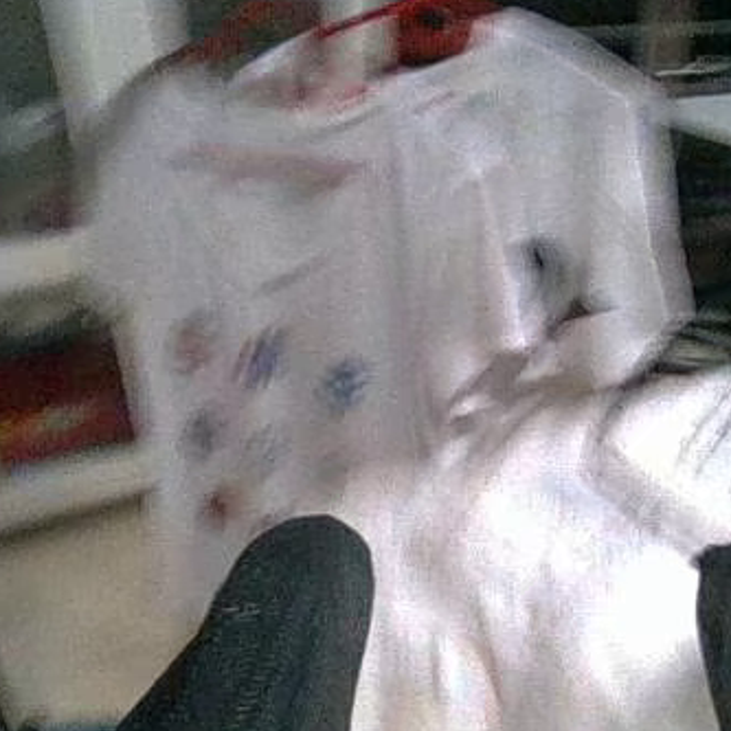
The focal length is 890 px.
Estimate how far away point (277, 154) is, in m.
0.681
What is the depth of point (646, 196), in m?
0.713
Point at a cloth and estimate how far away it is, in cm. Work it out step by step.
Pixel: (345, 273)
Endpoints: (137, 353), (675, 224)
Apparent size = sqrt((675 - 137)^2 + (353 - 224)^2) = 553 px
Actual size: about 49.3 cm
Distance = focal length * actual size / apparent size = 890 * 49.3 / 553 = 79.3 cm
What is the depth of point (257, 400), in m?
0.819
